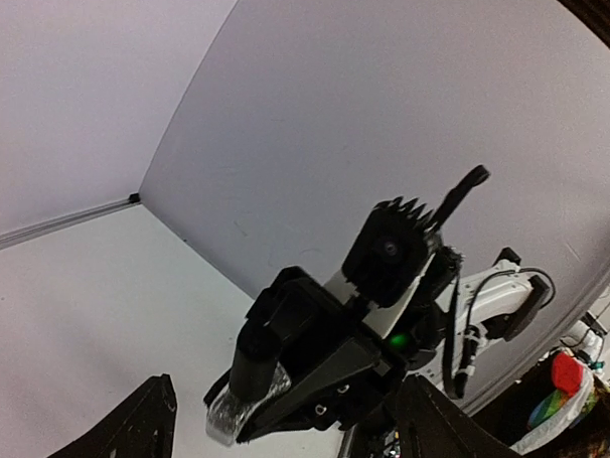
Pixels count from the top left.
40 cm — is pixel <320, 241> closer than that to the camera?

nope

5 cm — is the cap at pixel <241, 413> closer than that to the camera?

nope

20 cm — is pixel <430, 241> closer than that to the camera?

yep

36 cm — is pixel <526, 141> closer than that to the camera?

nope

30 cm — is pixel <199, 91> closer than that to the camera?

nope

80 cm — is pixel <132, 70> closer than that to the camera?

yep

